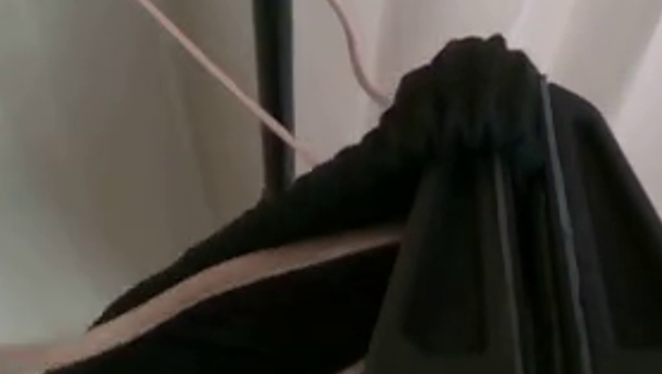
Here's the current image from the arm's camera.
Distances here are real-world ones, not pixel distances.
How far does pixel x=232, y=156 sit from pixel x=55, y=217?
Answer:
23.4 centimetres
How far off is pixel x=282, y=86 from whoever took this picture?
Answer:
43.9 centimetres
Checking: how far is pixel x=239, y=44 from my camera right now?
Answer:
75.0 centimetres
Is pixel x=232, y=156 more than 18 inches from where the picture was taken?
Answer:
Yes
